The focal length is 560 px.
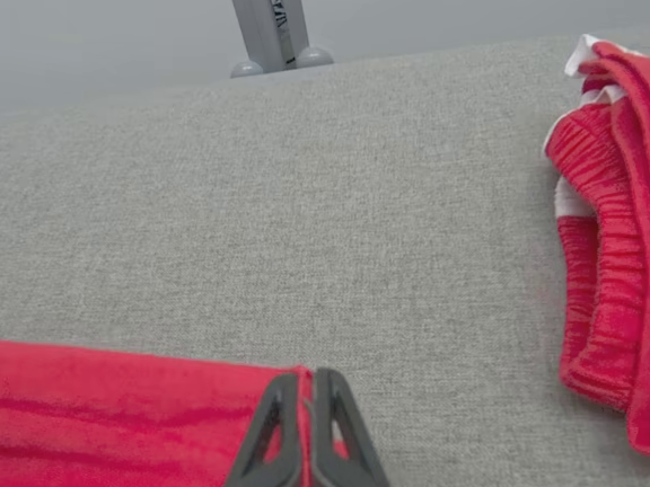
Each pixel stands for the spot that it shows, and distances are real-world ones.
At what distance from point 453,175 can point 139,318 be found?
0.13m

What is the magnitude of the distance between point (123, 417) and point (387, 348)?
0.08m

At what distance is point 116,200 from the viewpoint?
0.26 meters

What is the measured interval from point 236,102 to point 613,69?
0.648ft

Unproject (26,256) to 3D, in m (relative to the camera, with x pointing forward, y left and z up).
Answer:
(0.238, 0.129, -0.005)

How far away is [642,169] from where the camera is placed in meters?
0.15

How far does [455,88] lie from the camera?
29.1 cm

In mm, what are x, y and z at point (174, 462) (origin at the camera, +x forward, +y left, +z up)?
(141, 41, -59)

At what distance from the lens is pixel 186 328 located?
190 millimetres

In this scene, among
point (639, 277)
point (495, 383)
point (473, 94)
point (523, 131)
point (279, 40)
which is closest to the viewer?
point (639, 277)

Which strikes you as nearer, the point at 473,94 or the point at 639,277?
the point at 639,277

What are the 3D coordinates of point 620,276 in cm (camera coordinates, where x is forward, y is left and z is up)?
(13.6, -7.0, -0.8)

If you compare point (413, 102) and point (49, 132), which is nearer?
point (413, 102)

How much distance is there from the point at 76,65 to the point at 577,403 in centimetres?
65.3

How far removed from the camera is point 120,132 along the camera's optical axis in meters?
0.32

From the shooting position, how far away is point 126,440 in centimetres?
14.6

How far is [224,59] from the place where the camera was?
0.63 meters

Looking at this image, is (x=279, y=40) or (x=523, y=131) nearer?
(x=523, y=131)

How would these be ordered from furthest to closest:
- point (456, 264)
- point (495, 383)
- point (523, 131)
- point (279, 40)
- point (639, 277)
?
point (279, 40) → point (523, 131) → point (456, 264) → point (495, 383) → point (639, 277)

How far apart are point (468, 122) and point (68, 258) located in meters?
0.18

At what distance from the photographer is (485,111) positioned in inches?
10.48

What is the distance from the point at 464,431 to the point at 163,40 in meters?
0.58

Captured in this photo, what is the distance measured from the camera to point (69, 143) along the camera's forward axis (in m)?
0.31
